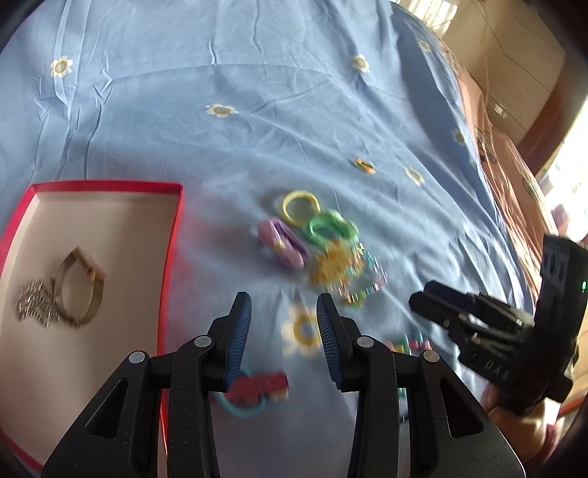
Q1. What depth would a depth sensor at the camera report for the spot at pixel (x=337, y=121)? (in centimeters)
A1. around 35.3 cm

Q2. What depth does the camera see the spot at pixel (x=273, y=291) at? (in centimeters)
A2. around 17.9 cm

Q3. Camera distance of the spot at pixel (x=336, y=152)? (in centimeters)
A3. around 29.7 cm

